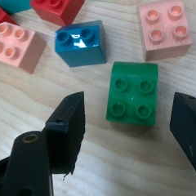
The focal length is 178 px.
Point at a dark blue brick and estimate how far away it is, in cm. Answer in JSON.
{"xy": [81, 42], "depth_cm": 12.0}
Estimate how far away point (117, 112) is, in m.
0.12
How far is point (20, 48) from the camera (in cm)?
13.6
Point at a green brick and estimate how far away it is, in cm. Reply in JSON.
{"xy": [132, 93], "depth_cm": 11.8}
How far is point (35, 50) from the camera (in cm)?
14.6
